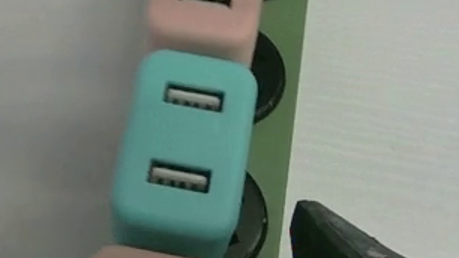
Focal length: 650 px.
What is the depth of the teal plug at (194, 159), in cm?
13.0
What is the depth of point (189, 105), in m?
0.14
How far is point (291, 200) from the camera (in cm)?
20.7
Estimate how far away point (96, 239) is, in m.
0.20
